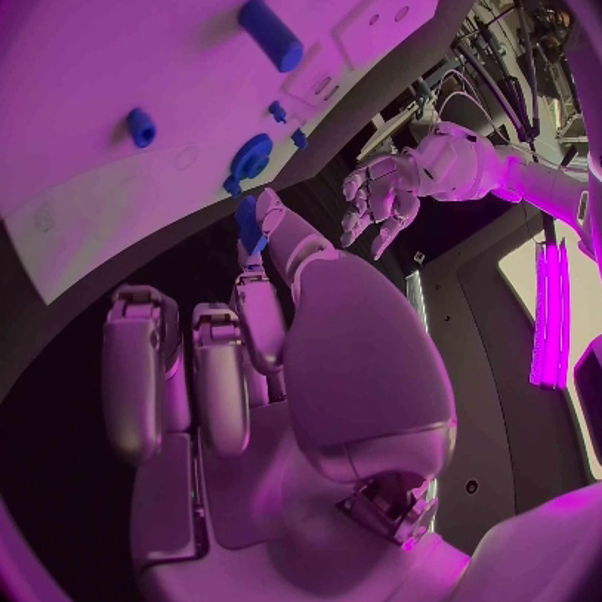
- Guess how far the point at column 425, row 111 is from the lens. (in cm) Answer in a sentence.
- From where the picture was taken, the point at column 425, row 111 is about 106.7 cm away.
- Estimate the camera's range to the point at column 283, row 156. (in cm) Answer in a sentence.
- From where the picture was taken, the point at column 283, row 156 is about 31.2 cm away.
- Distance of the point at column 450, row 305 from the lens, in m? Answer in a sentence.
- From the viewpoint of this photo, the point at column 450, row 305 is 1.901 m away.
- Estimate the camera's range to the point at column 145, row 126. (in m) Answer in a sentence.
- From the lens, the point at column 145, row 126 is about 0.060 m away.
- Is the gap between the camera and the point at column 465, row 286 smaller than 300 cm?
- yes
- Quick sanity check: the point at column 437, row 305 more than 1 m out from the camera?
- yes
